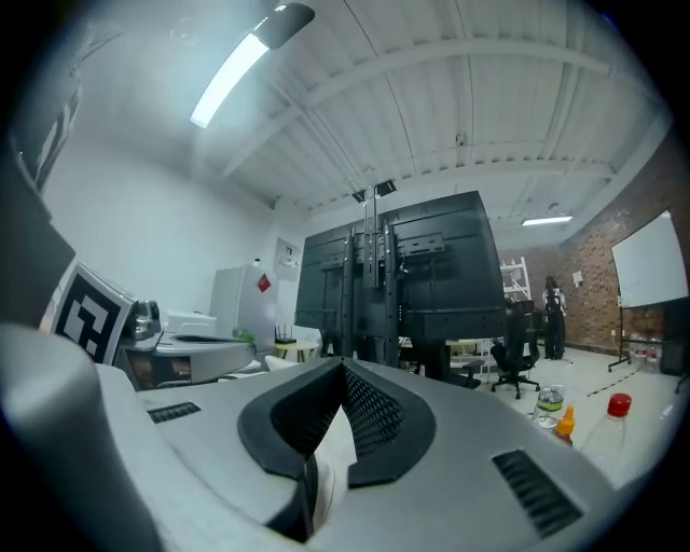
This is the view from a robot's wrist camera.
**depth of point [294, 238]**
2.62 m

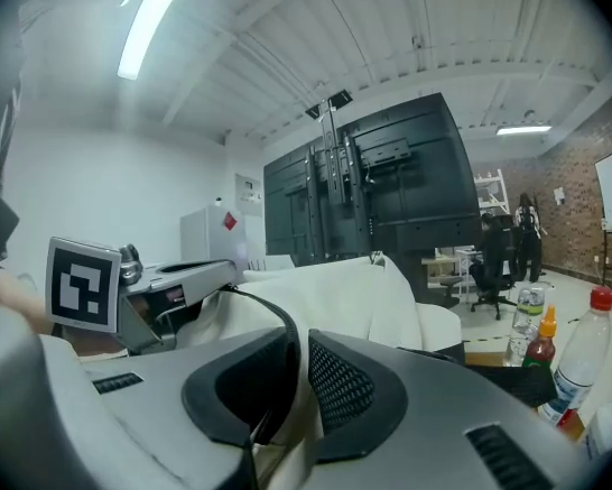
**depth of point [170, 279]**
0.14 m

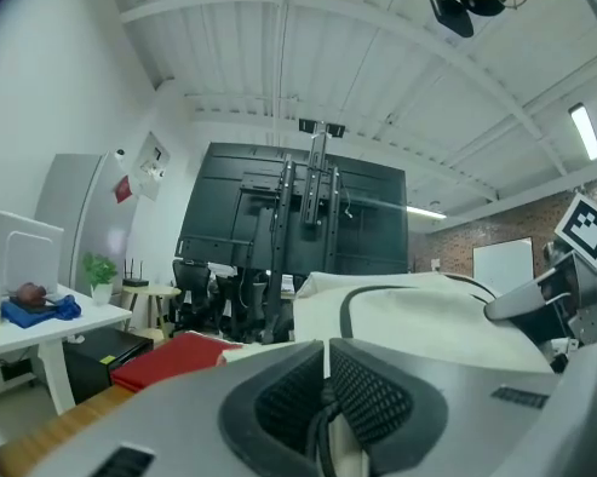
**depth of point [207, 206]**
0.94 m

